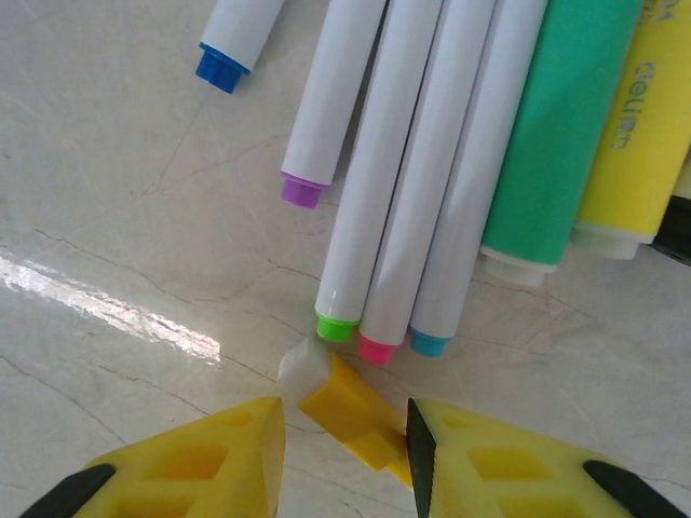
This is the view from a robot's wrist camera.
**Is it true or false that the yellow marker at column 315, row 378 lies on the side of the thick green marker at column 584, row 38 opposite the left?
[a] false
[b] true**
a

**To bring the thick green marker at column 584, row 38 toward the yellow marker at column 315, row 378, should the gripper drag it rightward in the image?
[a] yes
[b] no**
b

